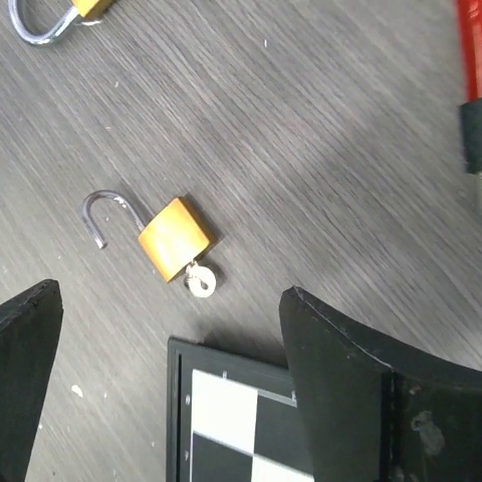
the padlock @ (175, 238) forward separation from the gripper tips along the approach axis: 0.065 m
